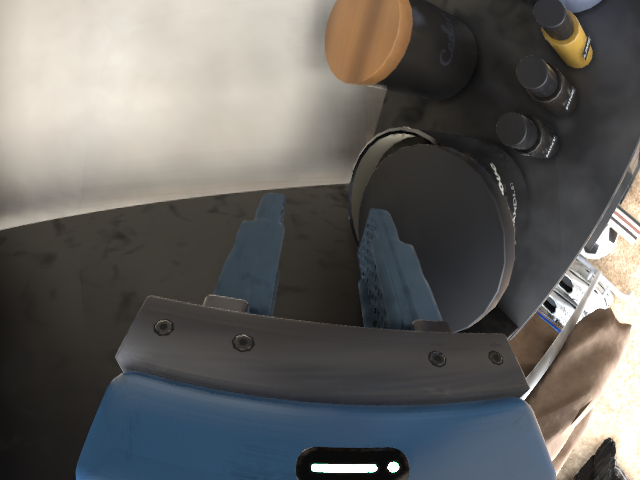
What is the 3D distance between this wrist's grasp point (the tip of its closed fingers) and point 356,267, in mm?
85

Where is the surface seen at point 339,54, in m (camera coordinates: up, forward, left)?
(0.140, 0.202, -0.015)

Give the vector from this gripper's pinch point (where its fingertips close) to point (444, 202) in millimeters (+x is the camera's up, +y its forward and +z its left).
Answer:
(11, -13, -59)

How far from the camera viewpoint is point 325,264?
225 mm

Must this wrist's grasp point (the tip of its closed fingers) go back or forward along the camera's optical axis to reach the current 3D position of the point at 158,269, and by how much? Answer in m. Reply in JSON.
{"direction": "forward", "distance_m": 0.031}

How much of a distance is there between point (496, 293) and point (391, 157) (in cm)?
9.3

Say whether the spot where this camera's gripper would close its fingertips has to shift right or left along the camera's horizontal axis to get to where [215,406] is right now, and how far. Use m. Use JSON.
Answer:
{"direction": "left", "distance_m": 0.020}

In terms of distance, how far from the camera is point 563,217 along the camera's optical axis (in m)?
0.17

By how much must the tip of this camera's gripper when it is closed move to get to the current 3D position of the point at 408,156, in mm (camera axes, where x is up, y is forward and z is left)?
(37, 2, -46)

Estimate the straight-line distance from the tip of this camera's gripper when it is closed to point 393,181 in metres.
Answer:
0.05

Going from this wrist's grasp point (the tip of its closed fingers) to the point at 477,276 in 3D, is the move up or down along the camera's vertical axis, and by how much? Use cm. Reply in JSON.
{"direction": "down", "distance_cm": 2.4}

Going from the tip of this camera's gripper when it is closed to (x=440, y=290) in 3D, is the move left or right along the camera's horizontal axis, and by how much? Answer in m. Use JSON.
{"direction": "right", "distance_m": 0.061}

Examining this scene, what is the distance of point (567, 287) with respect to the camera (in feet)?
3.01

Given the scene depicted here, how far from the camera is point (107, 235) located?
19.7 centimetres

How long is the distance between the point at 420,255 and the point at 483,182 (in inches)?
2.16

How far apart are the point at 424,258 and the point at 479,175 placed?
55 millimetres

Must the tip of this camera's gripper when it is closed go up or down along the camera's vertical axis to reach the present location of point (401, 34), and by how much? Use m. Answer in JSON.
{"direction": "up", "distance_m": 0.118}

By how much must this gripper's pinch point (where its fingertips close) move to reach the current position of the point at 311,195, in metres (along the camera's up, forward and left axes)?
(0.037, 0.153, 0.010)

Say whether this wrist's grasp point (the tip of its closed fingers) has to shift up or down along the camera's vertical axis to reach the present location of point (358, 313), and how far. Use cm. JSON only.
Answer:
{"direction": "down", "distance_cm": 5.5}

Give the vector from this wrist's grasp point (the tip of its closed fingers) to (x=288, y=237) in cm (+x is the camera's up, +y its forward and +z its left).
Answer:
(-0.5, 8.9, 2.7)
